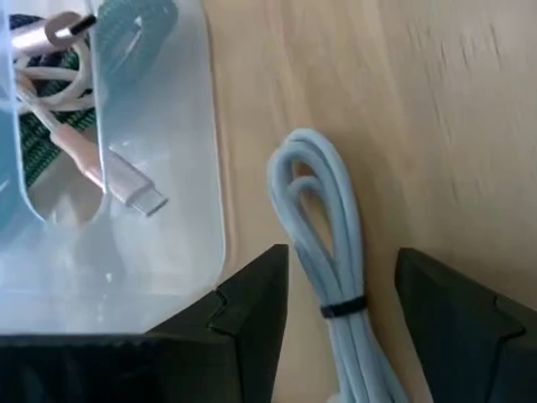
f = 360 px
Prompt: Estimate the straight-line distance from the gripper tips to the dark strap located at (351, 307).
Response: 1.4 centimeters

